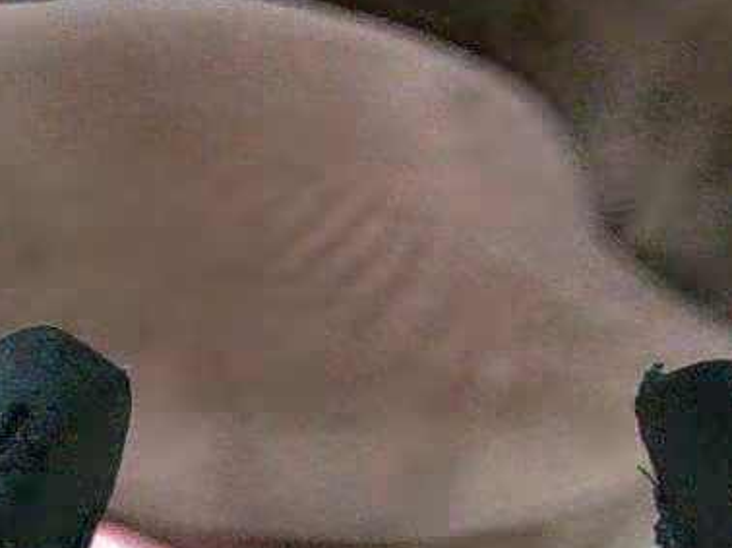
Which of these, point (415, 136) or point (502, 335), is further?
point (415, 136)

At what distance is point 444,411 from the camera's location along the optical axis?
14.94 inches

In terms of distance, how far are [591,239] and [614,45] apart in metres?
0.118

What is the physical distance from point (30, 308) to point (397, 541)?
0.212 m

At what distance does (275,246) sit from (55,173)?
0.140 meters

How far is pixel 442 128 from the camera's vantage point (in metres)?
0.554

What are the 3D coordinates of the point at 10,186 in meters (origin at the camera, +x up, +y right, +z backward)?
(0.049, -0.201, -0.437)

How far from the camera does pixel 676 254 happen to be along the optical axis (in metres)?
0.451

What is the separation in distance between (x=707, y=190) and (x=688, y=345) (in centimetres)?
8.8

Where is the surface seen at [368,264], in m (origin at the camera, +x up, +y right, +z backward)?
(0.005, 0.001, -0.426)

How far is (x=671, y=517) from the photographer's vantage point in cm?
9.7

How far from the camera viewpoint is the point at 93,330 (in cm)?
37.5

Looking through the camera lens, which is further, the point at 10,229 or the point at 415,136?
the point at 415,136

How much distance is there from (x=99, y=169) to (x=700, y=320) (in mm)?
356

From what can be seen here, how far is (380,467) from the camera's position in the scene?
14.14 inches

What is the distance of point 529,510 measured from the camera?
1.234ft

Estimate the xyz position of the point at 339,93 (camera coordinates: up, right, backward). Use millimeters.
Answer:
(126, -19, -560)

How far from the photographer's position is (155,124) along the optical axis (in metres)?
0.490

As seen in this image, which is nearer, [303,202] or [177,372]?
[177,372]

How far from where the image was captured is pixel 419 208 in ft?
1.545

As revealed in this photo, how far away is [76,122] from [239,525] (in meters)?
0.279
